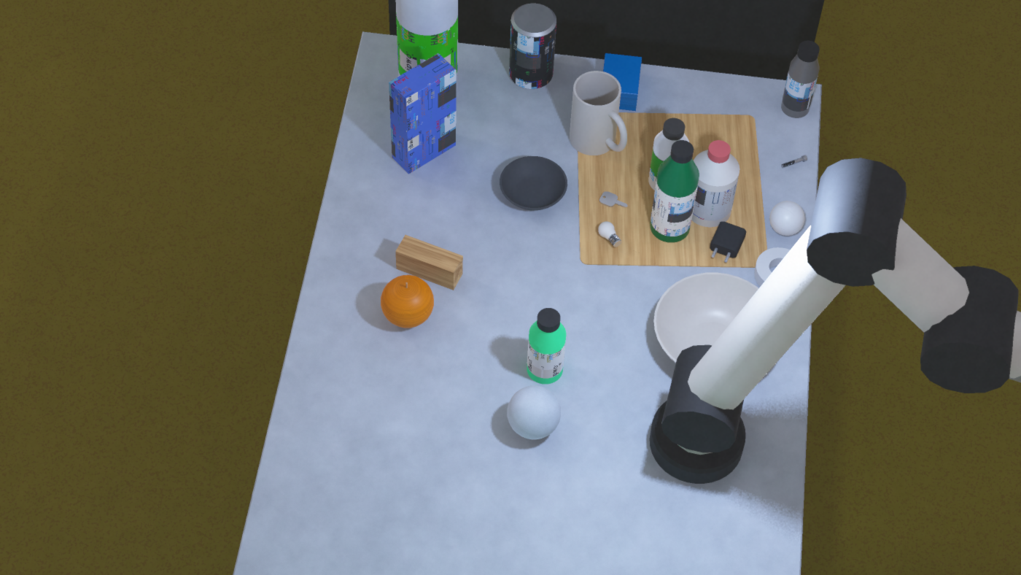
- Need to know if the bottle seen at 801,80 is further from the camera than the spot at 955,255.
- No.
- Ranking the block seen at 625,77 and the spot at 299,276 by distance from the camera, which comes out farther? Use a full sentence.
- Out of the block seen at 625,77 and the spot at 299,276, the one further from the camera is the spot at 299,276.
- How much deeper does the spot at 828,358 sit in the image than the bulb seen at 609,233? Use a full sentence.
- Along the depth axis, the spot at 828,358 lies beyond the bulb seen at 609,233 by 0.69 m.
- How far is the spot at 857,315 from the block seen at 625,77? Use a full sentence.
- From the spot at 857,315 to the block seen at 625,77 it is 0.84 m.
